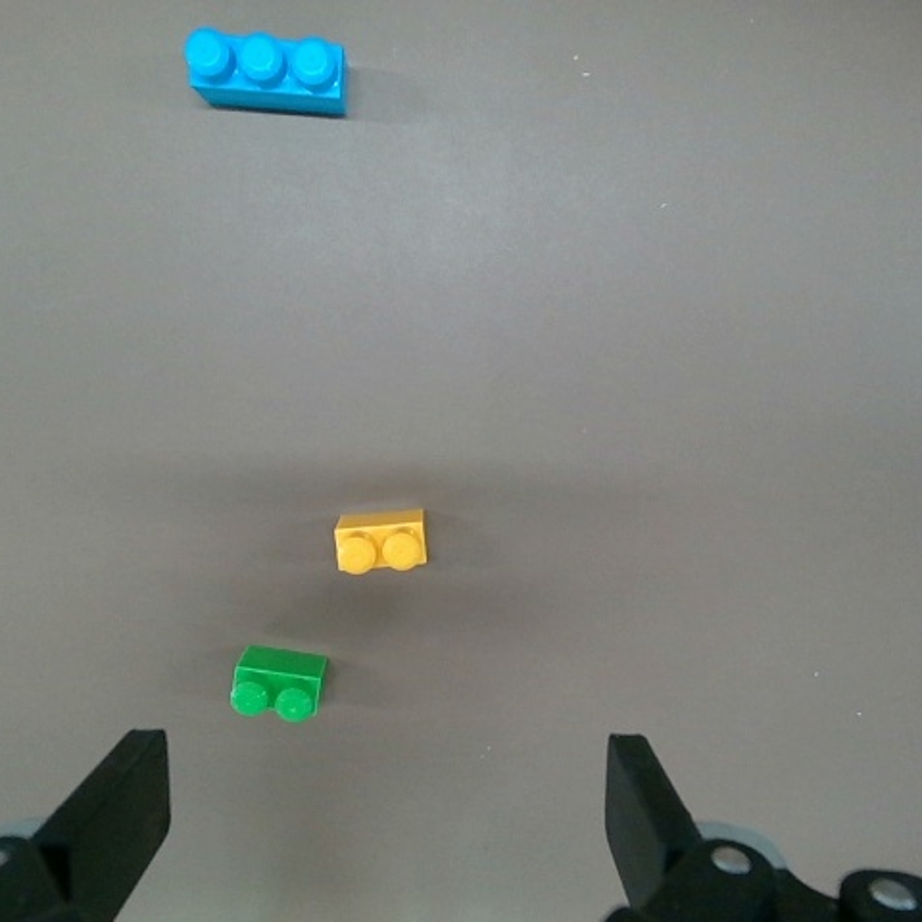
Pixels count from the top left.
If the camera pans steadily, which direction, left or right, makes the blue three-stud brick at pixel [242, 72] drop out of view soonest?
Right
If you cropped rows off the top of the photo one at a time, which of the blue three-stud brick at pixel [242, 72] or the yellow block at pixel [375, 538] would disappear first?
The blue three-stud brick
